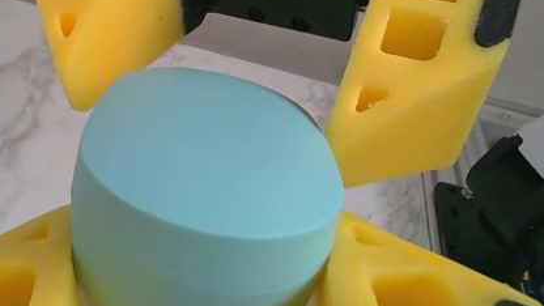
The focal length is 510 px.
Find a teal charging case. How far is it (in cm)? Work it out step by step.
Pixel: (205, 191)
Edges: (72, 185), (332, 246)
Apparent size = sqrt((332 - 72)**2 + (246 - 185)**2) = 267 px
Actual size ~ 3.5 cm
Depth = focal length * actual size / apparent size = 510 * 3.5 / 267 = 6.7 cm
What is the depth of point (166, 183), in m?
0.062
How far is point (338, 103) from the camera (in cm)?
9.3
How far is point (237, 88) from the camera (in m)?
0.084
